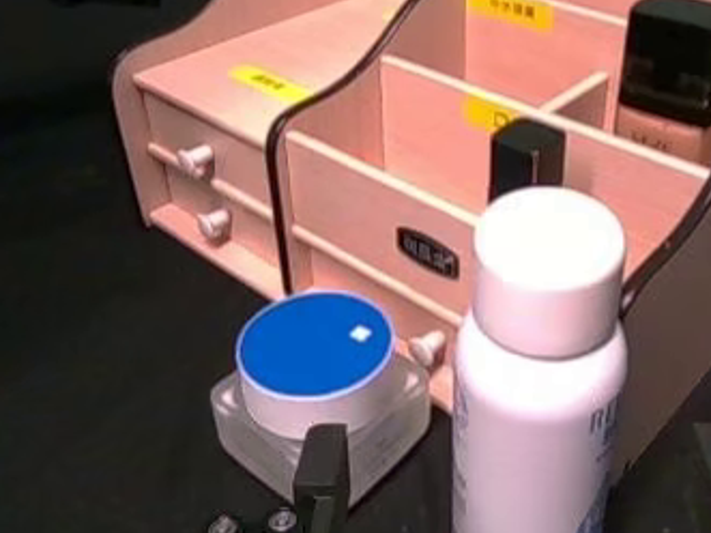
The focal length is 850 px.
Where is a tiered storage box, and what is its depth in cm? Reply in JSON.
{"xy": [258, 31], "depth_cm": 45.1}
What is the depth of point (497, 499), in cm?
21.4
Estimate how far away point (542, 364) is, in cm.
19.5
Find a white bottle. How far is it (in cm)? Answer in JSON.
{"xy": [535, 420], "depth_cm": 19.7}
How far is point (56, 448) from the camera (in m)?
0.316
